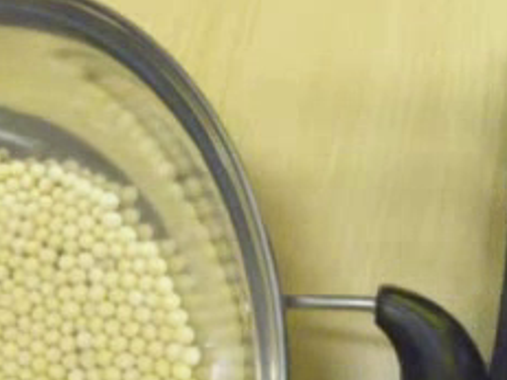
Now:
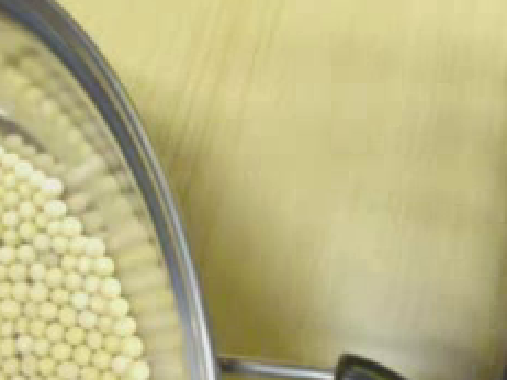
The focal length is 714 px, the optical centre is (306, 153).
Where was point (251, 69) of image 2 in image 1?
[231, 69]
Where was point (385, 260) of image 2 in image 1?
[369, 245]
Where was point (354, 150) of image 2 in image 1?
[335, 145]
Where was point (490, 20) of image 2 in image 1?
[468, 21]
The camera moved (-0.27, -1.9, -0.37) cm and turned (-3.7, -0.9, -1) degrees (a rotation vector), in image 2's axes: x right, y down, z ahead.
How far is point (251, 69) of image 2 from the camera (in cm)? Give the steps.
Match in image 1: (231, 69)
Lens distortion: too large to triangulate
Estimated depth ≈ 29.1 cm
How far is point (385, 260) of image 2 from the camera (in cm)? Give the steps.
Match in image 1: (369, 245)
Lens distortion: too large to triangulate
Estimated depth ≈ 24.5 cm
